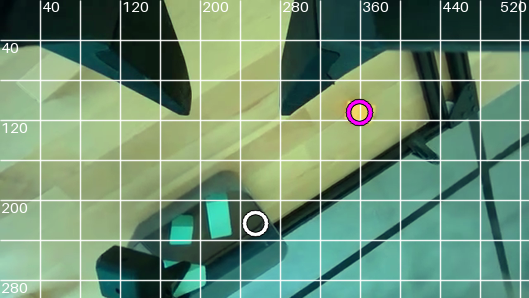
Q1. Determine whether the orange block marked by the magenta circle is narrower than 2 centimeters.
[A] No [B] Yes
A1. A

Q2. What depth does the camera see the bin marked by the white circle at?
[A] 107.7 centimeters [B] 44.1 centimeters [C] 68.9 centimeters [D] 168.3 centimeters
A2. B

